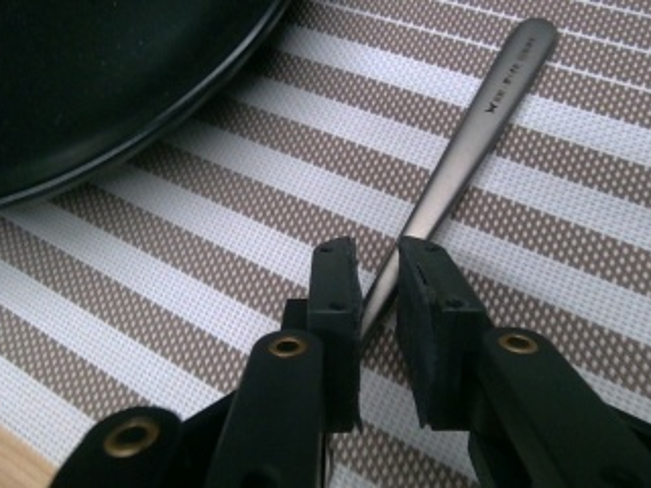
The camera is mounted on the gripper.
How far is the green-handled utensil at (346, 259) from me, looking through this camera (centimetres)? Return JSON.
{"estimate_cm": null}
If I'm looking through this camera, how far away is the black plate at (62, 92) (centimetres)? Return JSON.
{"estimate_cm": 14.9}
How far is point (350, 114) from the striped mat at (623, 184) (centimetres)? Return JSON.
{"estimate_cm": 7.7}
Find a utensil and give the pixel. Return JSON.
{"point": [479, 133]}
Compute the depth of point (511, 82) in camera coordinates. (Unit: centimetres) Return JSON.
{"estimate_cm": 12.3}
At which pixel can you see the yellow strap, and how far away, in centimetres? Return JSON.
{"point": null, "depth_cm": null}
Point (104, 362) — depth (centimetres)? Return JSON.
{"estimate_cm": 12.4}
